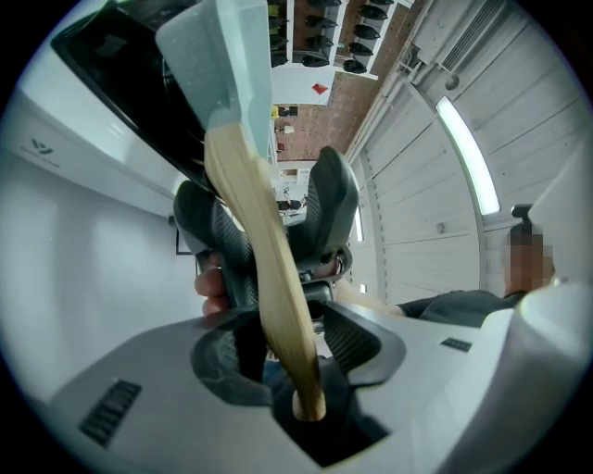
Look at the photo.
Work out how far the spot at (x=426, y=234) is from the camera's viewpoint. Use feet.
5 feet
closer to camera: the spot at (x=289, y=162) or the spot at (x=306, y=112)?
The spot at (x=306, y=112)
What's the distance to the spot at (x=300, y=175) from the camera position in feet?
12 feet
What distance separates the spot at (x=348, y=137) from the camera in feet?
9 feet
